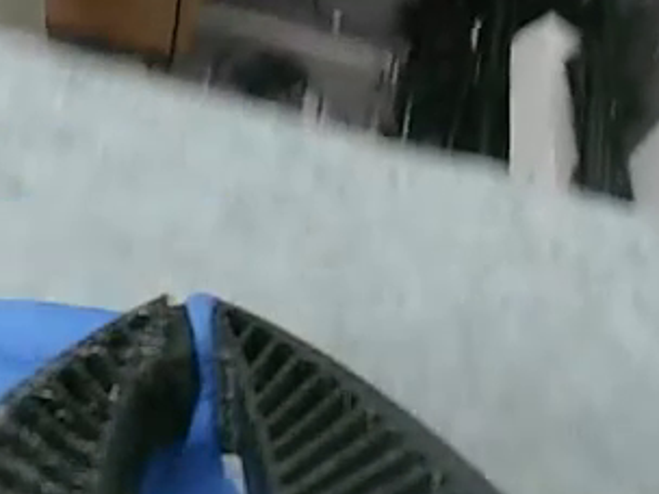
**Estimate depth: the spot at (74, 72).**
Approximately 38.8 cm.

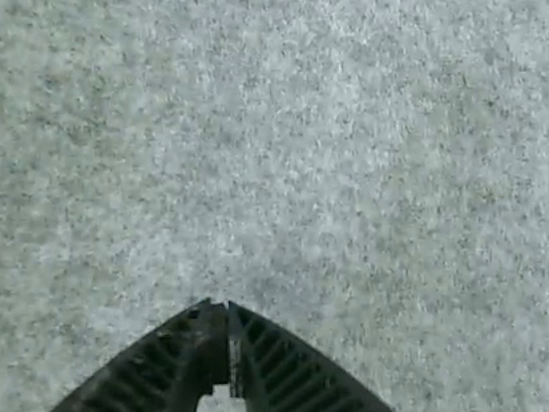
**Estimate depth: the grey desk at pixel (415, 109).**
Approximately 19.9 cm.

